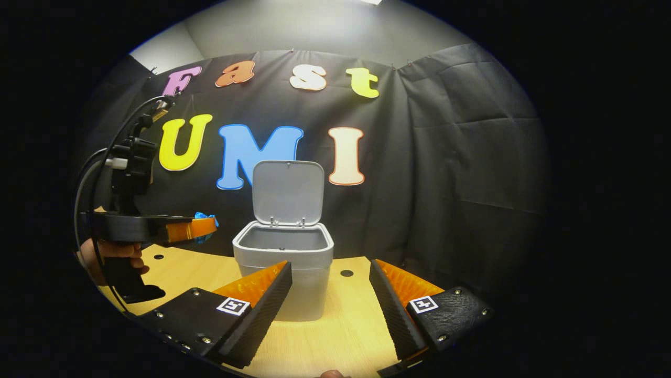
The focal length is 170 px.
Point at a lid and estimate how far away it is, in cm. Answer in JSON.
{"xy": [287, 188], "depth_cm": 44.8}
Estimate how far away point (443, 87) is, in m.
0.56
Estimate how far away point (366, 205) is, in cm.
78.2
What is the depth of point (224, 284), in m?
0.40
